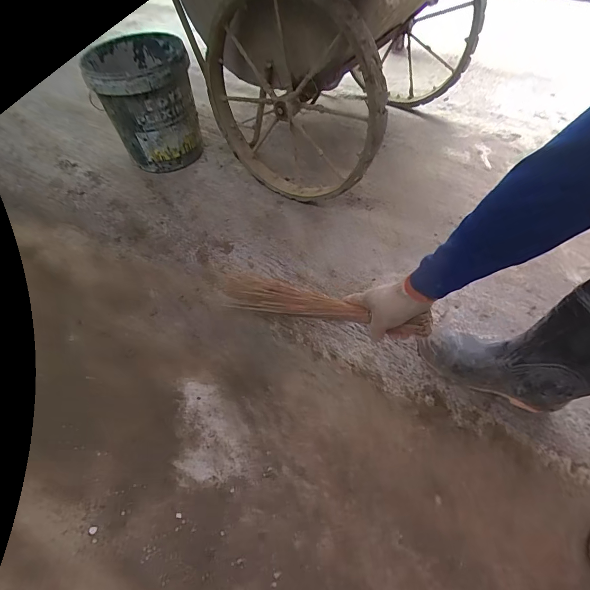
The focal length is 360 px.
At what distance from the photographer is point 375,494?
0.67 m

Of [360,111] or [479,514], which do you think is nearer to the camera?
[479,514]

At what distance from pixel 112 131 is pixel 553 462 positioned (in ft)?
5.44

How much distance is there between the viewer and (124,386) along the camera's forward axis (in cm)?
82.0

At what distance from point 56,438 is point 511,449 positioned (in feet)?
3.04

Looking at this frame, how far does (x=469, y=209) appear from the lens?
109.6cm

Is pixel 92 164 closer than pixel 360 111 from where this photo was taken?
Yes

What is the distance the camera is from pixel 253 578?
60.6cm

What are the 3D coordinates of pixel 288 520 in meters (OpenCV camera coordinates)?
(-0.012, 0.408, 0.652)

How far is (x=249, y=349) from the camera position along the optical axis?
2.810 ft

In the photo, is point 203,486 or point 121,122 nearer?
point 203,486

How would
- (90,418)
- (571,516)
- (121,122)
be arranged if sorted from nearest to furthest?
(571,516) → (90,418) → (121,122)

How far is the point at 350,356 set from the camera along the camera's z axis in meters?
0.82

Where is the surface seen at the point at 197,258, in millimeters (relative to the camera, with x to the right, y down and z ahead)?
(-276, -104, 1017)

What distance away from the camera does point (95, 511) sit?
2.218 feet

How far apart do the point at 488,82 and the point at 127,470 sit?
187.9 cm

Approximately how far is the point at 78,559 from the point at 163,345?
1.403ft

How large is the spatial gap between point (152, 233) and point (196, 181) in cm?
24.7

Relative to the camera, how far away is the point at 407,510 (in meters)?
0.65

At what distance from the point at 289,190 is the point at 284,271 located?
325mm

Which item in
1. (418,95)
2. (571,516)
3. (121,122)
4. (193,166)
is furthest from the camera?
(418,95)

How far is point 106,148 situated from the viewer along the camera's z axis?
1.33 meters

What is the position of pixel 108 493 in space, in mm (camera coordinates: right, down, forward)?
(-358, 381, 692)
